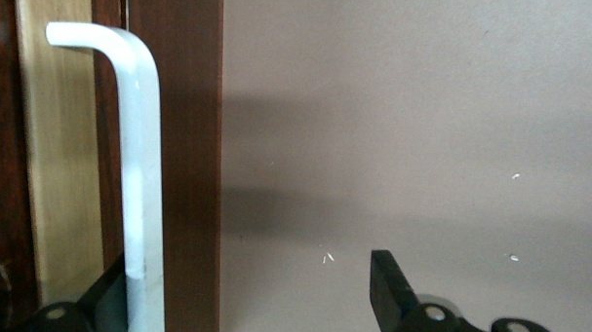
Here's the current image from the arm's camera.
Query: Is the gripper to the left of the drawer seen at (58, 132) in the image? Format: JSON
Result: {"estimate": false}
